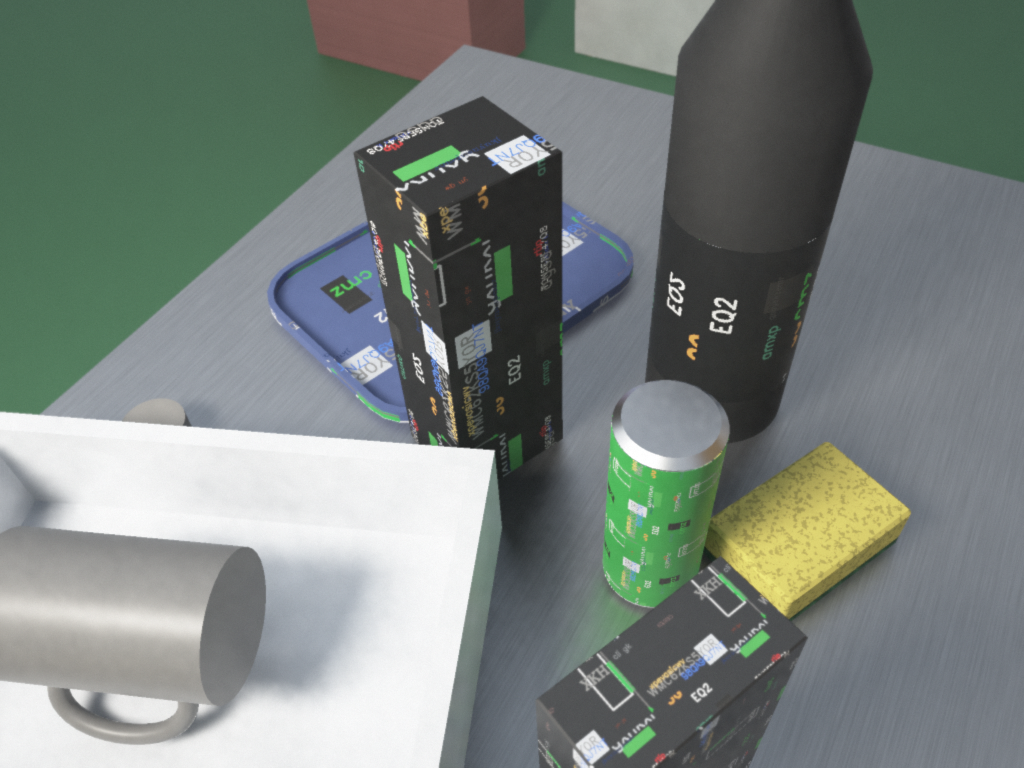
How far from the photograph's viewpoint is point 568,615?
0.487 m

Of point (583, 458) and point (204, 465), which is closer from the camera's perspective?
point (204, 465)

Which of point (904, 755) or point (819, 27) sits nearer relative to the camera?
point (819, 27)

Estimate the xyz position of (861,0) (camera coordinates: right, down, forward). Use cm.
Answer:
(88.7, -97.3, 226.9)

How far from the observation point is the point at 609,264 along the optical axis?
671 mm

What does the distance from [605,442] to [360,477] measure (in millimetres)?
163

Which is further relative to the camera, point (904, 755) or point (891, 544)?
point (891, 544)

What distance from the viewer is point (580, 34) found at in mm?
2113

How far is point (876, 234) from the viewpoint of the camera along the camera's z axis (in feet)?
2.248

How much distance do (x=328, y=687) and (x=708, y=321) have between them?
10.98 inches

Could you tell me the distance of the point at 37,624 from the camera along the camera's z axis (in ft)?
1.294

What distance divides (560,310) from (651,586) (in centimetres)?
15.3

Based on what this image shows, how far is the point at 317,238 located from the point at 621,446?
39.9 cm

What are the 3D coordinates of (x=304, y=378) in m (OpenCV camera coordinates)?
(-0.142, -0.004, 0.612)

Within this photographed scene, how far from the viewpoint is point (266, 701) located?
0.460 metres

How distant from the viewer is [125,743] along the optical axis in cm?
44.3

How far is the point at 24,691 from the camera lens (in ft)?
1.539
